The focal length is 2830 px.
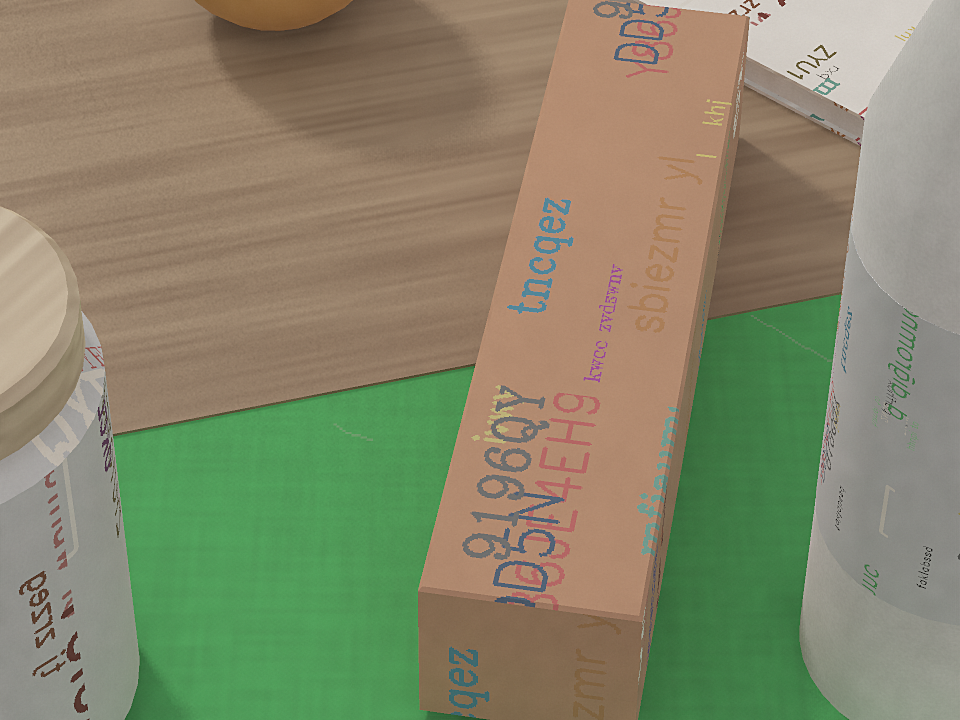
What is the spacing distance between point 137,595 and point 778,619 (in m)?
0.14

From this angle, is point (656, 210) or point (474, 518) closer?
point (474, 518)

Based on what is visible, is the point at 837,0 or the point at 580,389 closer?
the point at 580,389

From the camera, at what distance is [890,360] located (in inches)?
20.32

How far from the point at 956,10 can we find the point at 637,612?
14.1 centimetres

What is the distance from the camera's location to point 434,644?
22.39 inches

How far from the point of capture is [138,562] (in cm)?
61.5

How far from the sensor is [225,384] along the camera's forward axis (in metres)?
0.65

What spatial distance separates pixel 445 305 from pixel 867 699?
15.4 centimetres

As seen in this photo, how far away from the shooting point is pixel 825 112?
0.72m

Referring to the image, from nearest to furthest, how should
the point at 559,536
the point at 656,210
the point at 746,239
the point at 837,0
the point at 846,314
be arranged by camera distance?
the point at 846,314
the point at 559,536
the point at 656,210
the point at 746,239
the point at 837,0

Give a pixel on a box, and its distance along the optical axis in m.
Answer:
(586,375), 0.601 m

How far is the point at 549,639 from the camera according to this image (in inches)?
22.11

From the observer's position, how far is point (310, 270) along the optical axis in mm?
682

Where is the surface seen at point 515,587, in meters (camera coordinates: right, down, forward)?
(0.007, 0.045, 0.558)

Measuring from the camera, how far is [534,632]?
1.840 feet

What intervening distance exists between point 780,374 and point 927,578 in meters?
0.12

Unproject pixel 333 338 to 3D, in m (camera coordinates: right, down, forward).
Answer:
(-0.034, -0.005, 0.665)
